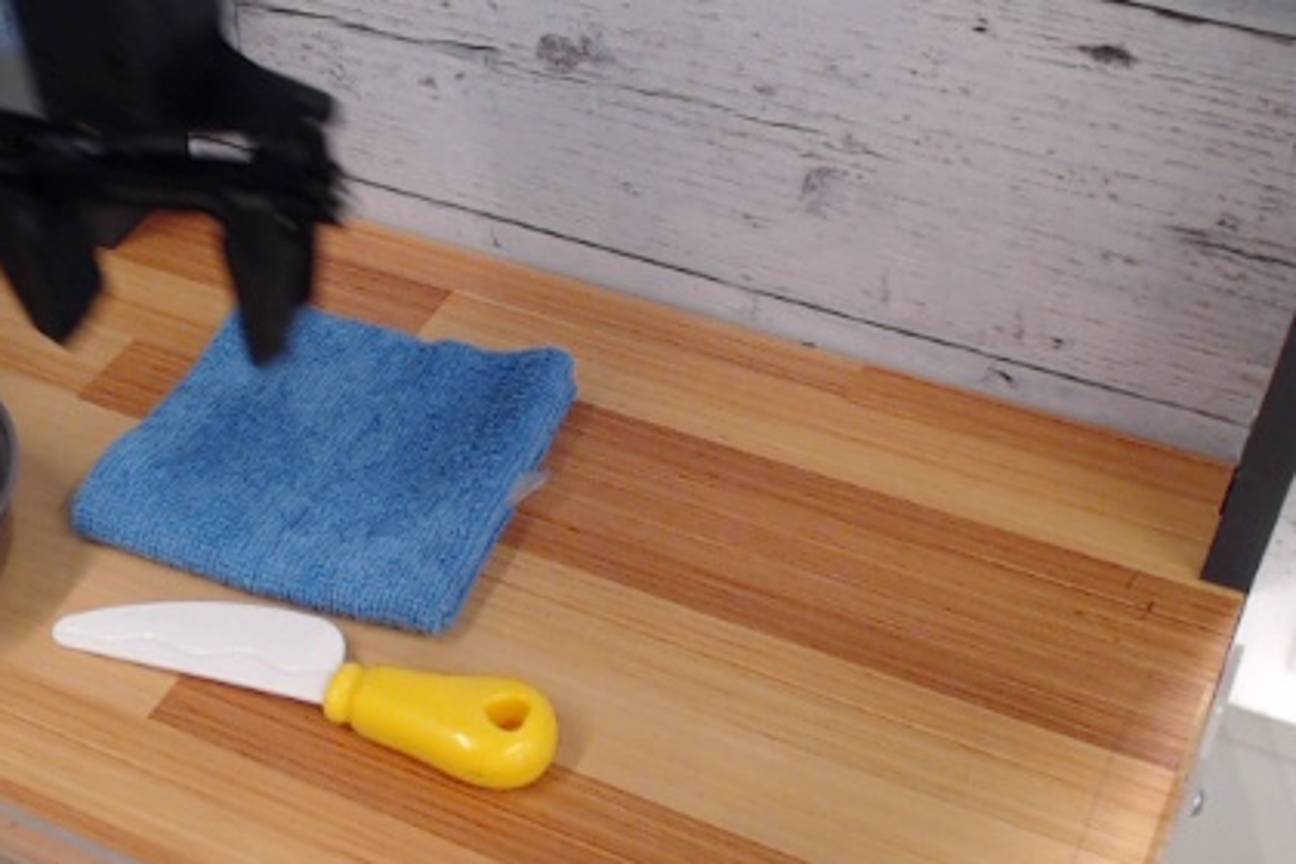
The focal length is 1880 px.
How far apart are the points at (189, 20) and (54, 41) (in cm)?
3.4
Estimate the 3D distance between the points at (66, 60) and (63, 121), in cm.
1.6
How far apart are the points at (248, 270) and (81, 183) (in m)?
0.046
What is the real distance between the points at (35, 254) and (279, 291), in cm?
6.3
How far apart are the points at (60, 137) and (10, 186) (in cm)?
2.3
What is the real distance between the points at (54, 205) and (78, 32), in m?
0.065
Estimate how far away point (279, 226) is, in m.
0.419
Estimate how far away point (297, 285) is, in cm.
45.9
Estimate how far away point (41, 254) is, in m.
0.451
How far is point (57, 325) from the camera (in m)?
0.463
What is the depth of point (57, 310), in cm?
46.2
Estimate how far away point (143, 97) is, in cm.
40.5
